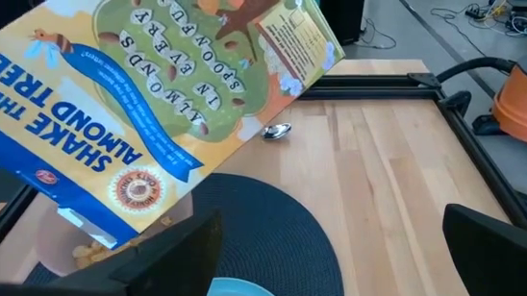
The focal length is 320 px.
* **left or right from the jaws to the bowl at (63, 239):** left
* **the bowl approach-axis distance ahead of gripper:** 26 centimeters
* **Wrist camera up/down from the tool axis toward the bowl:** down
